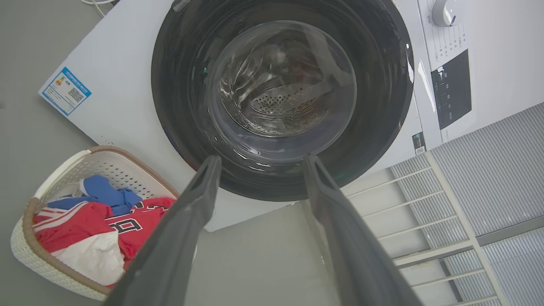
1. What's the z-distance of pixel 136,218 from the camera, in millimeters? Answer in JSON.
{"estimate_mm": 420}
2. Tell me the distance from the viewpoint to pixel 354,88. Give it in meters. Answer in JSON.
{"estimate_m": 0.404}
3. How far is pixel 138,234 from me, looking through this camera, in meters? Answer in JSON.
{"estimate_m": 0.419}
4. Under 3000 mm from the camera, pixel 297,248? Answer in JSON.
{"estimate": true}
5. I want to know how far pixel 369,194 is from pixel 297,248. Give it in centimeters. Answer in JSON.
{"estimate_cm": 93.5}
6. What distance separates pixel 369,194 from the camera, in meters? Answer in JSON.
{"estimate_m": 1.902}
